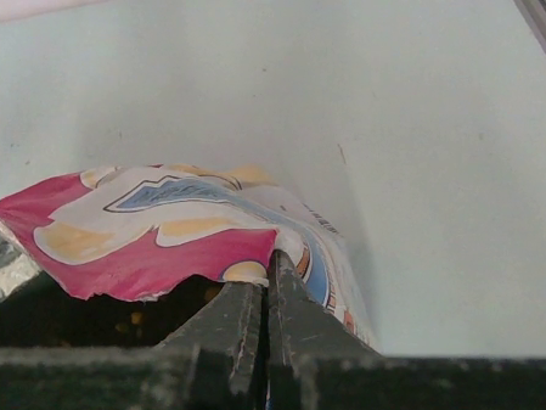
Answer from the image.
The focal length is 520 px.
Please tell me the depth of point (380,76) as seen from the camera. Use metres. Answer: about 0.579 metres
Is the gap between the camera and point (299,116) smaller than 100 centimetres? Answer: yes
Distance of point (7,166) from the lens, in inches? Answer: about 22.4 inches
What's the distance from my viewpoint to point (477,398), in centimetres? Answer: about 3.3 centimetres
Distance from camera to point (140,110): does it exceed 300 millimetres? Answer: yes
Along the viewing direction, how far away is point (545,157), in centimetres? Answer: about 50.6 centimetres
